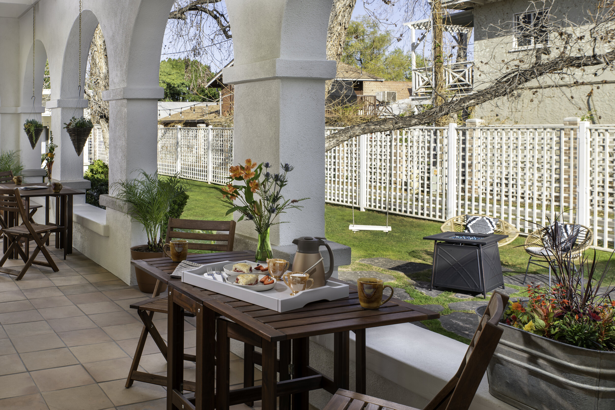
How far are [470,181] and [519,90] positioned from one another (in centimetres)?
180

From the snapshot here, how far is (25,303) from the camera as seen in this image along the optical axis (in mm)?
4641

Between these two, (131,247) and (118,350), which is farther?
(131,247)

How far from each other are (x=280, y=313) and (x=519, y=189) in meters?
7.19

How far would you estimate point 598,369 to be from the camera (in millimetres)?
1531

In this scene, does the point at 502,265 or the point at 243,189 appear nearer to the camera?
the point at 243,189

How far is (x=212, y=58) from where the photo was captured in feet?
26.8

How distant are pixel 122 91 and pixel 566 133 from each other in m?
5.88

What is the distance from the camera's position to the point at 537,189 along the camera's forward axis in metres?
8.26

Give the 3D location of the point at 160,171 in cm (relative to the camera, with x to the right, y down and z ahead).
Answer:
(-506, -116, 1948)

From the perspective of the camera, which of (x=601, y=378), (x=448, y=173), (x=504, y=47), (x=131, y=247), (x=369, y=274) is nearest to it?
(x=601, y=378)

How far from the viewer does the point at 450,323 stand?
463 cm

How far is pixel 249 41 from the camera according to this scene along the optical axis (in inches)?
133

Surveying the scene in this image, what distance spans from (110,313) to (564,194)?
20.1 feet

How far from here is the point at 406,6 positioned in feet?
22.0

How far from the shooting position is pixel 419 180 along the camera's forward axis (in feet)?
31.8

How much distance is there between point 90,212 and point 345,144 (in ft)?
19.2

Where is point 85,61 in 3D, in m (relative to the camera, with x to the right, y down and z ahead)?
(-2.75, -1.78, 7.02)

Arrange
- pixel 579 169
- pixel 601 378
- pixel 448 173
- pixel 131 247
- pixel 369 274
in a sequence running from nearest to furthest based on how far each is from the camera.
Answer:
pixel 601 378
pixel 131 247
pixel 369 274
pixel 579 169
pixel 448 173

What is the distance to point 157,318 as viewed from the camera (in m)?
4.36

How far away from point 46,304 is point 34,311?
0.19 m

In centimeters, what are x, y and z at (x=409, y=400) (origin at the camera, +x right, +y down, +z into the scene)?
(39, 76, 220)

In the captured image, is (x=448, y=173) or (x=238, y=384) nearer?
(x=238, y=384)
